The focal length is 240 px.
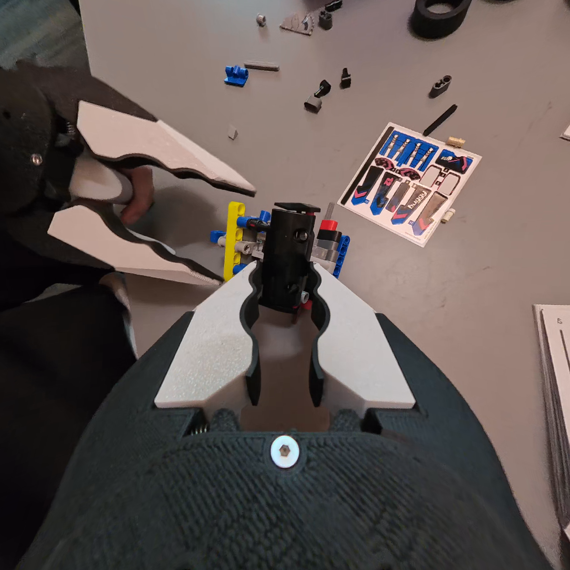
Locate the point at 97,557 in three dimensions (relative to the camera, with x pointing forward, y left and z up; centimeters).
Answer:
(3.7, 2.9, -4.2)

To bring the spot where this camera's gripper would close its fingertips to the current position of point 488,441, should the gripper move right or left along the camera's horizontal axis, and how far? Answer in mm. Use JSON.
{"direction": "right", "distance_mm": 47}

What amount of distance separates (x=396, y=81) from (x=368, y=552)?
0.296m

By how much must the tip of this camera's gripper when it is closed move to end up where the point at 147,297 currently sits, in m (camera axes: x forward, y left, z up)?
(0.087, 0.138, -0.026)

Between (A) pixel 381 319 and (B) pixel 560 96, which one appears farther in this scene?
(B) pixel 560 96

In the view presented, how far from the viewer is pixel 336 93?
224 millimetres

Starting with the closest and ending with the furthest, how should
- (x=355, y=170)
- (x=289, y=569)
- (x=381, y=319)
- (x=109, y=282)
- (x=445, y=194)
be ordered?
(x=289, y=569) → (x=381, y=319) → (x=445, y=194) → (x=355, y=170) → (x=109, y=282)

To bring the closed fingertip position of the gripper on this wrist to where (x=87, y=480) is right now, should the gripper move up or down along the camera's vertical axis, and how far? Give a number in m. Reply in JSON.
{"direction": "down", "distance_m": 0.054}

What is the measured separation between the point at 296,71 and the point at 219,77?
0.085 m

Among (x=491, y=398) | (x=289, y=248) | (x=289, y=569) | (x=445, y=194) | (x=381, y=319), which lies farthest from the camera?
(x=445, y=194)

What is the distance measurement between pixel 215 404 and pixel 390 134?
24.2cm

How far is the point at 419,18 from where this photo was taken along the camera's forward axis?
0.203 meters

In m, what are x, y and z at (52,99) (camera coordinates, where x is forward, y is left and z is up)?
(0.129, 0.125, 0.100)

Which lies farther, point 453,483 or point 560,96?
point 560,96

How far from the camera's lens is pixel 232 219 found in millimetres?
150

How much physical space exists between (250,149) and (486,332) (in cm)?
25.4

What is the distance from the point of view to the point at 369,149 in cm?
20.9

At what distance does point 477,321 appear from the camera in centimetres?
17.3

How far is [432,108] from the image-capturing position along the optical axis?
20.1 centimetres

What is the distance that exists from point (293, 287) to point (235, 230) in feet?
0.171

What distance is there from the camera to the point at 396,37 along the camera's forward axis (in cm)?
21.8

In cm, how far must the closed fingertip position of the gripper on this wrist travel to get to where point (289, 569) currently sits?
13.0

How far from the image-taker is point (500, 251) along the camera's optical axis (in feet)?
0.576

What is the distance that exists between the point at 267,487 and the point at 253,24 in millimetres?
384

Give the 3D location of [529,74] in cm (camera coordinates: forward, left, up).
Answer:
(18.8, -19.2, 16.5)

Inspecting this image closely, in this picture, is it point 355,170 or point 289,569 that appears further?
point 355,170

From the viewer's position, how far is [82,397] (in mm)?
219
